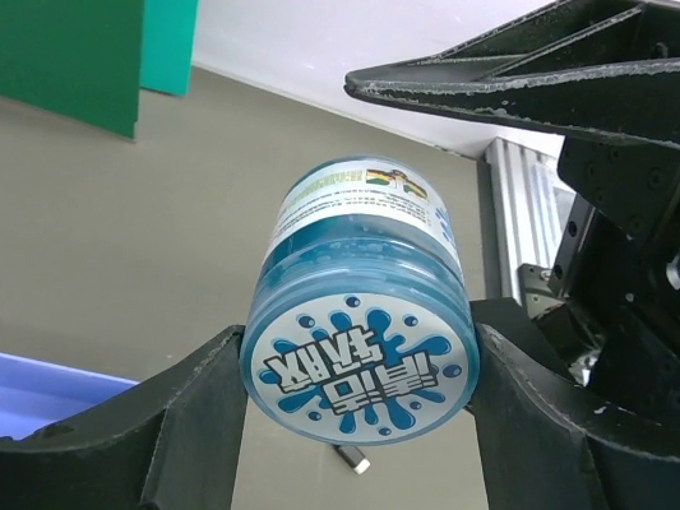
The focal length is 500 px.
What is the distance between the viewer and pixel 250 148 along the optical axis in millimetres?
565

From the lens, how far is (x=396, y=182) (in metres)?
0.15

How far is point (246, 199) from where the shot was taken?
0.53 meters

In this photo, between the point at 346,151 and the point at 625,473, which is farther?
the point at 346,151

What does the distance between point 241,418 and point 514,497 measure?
0.07 metres

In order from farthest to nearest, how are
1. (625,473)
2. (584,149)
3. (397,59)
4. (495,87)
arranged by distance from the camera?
(397,59)
(584,149)
(495,87)
(625,473)

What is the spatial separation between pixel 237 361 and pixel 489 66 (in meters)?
0.10

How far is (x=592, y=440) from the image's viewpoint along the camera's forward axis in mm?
65

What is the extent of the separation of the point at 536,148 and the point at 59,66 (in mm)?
617

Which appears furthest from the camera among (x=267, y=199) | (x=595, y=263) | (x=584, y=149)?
(x=267, y=199)

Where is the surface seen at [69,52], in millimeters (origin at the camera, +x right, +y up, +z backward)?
(-232, 174, -439)

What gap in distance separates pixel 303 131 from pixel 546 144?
376 millimetres

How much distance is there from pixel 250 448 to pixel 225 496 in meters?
0.32

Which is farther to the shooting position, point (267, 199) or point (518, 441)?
point (267, 199)

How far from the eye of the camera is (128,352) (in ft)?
1.36

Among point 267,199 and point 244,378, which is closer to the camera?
point 244,378

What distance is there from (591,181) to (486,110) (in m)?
0.06

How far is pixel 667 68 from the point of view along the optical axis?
4.02 inches

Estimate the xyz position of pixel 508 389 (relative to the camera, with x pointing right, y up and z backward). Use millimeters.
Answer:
(35, -28, -101)

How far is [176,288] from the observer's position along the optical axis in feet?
1.50

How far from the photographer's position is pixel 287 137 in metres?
0.59

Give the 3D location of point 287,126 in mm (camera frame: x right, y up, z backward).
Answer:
(-62, 153, -602)

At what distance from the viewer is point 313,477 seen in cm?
41.7
